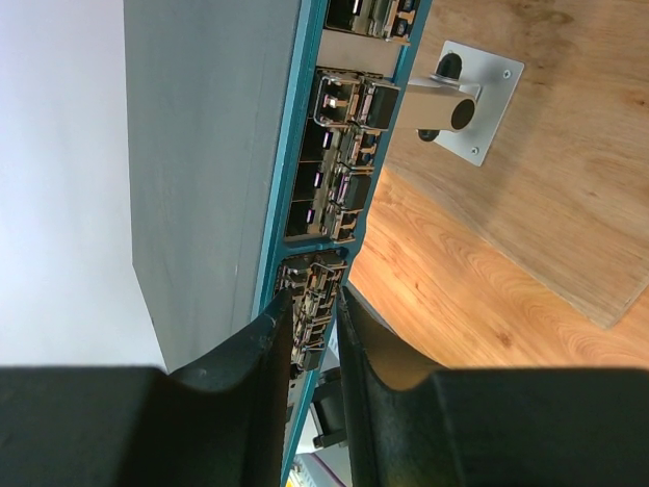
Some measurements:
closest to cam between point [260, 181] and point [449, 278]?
Point [260, 181] is the nearer one.

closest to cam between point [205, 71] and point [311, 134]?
Point [311, 134] is the nearer one.

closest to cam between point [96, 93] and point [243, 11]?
Point [243, 11] is the nearer one.

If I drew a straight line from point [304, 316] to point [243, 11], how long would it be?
Estimated: 11 centimetres.

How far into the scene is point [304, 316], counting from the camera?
It's roughly 16 centimetres from the lens.

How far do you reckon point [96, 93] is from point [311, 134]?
About 46 centimetres.

